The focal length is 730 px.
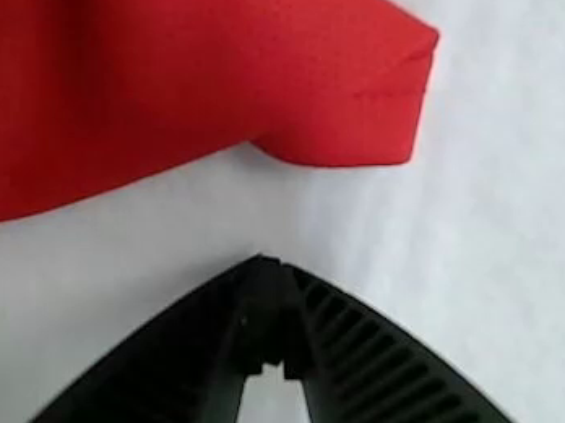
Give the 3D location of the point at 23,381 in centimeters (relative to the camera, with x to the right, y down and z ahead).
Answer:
(-5.1, 3.4, 15.1)

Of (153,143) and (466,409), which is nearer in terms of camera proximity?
(466,409)

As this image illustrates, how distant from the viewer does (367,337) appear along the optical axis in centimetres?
11.2

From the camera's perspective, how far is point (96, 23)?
118mm

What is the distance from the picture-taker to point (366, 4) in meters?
0.119

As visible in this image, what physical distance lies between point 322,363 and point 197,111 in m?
0.047

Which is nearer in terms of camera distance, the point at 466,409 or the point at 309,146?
the point at 466,409

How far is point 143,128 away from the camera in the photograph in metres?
0.126

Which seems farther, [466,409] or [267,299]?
[267,299]

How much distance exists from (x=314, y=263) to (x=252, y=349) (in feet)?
0.091

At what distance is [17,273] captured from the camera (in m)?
0.144

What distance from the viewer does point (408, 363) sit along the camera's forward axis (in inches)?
4.07

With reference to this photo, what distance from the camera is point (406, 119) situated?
0.421 ft

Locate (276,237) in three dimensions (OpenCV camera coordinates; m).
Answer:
(-0.001, 0.005, 0.138)

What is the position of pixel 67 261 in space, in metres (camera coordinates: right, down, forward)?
(-0.041, 0.009, 0.142)

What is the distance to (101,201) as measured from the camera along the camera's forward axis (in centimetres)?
14.2

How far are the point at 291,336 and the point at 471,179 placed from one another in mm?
43

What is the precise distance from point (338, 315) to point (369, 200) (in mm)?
26

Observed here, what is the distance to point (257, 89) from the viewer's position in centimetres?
12.1

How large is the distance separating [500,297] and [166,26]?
0.249 feet

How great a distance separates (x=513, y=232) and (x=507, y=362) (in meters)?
0.025
